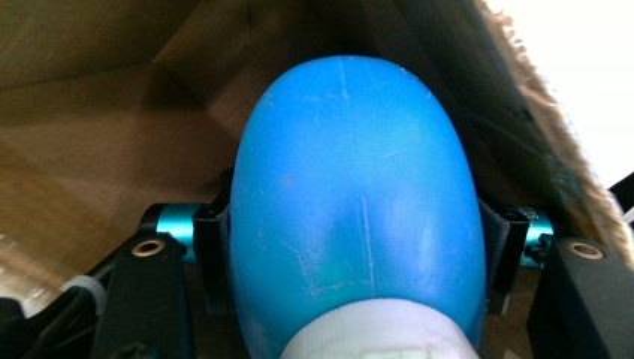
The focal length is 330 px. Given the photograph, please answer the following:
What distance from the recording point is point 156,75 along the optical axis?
0.185 metres

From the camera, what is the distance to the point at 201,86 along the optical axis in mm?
207

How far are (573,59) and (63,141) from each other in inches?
11.39

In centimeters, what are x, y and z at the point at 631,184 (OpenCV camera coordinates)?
(27.7, 0.4, 28.4)

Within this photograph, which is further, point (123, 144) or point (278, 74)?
point (278, 74)

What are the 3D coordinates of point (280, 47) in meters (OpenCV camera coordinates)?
(-0.023, -0.082, 0.201)

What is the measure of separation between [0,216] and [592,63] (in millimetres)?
313

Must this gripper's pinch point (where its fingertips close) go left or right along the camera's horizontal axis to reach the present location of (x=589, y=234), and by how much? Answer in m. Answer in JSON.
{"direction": "right", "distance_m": 0.046}

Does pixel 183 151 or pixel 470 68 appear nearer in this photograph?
pixel 470 68

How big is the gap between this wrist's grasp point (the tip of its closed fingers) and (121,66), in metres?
0.127

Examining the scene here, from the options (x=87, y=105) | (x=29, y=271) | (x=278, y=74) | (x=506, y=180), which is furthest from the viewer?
(x=278, y=74)

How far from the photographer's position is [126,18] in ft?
0.397

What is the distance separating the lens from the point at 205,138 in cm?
18.0

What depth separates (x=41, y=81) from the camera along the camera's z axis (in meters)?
0.101

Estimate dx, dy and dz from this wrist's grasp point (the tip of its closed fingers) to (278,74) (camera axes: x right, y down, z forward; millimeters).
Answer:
(-34, -75, 93)

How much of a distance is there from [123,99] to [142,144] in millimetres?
28

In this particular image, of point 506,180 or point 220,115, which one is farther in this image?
point 220,115

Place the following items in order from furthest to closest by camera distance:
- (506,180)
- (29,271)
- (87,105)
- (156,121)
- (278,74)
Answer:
(278,74) → (156,121) → (87,105) → (506,180) → (29,271)

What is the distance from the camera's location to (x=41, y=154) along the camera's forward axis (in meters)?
0.084

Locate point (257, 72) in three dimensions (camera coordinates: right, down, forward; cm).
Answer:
(-3.8, -6.8, 20.6)

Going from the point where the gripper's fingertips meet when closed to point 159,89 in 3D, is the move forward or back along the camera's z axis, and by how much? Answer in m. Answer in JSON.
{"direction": "forward", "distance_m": 0.062}

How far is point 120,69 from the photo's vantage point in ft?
0.503

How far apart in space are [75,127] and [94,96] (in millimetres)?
26

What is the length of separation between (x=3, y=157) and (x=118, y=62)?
89mm

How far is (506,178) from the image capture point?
85 millimetres

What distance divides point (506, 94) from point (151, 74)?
18.1cm

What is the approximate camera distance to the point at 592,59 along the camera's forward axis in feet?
0.728
